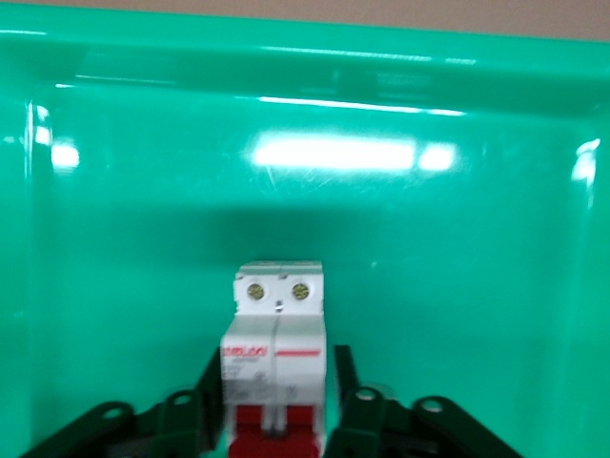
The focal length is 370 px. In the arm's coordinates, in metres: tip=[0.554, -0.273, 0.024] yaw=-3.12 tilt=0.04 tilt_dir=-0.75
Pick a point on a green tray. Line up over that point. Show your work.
Green tray: at (114, 239)
Spot straight below the gripper: (282, 364)
Error right in the picture ≈ -0.089 m
Error up in the picture ≈ 0.054 m
Picture right, in the arm's axes = (cos(yaw), sin(yaw)) = (cos(-3.12), sin(-3.12)) = (-1.000, -0.022)
Picture up, in the arm's axes = (-sin(yaw), cos(yaw)) = (0.022, -1.000)
Move = error right * picture right + error up * picture up = -0.089 * (-1.000, -0.022) + 0.054 * (0.022, -1.000) = (0.090, -0.052) m
Target = tip + move = (0.554, -0.273) + (0.090, -0.052) = (0.644, -0.325) m
Length of the move = sqrt(0.090^2 + (-0.052)^2) = 0.104 m
Already lined up (within 0.02 m)? 0.104 >= 0.02, so no
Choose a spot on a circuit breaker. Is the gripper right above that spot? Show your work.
Circuit breaker: at (276, 352)
Spot straight below the gripper: (282, 364)
Error right in the picture ≈ 0.001 m
Error up in the picture ≈ 0.022 m
Picture right, in the arm's axes = (cos(yaw), sin(yaw)) = (cos(-3.12), sin(-3.12)) = (-1.000, -0.022)
Picture up, in the arm's axes = (-sin(yaw), cos(yaw)) = (0.022, -1.000)
Move = error right * picture right + error up * picture up = 0.001 * (-1.000, -0.022) + 0.022 * (0.022, -1.000) = (-0.001, -0.022) m
Target = tip + move = (0.554, -0.273) + (-0.001, -0.022) = (0.553, -0.295) m
Length of the move = sqrt((-0.001)^2 + (-0.022)^2) = 0.022 m
Lined up (within 0.02 m)? 0.022 >= 0.02, so no
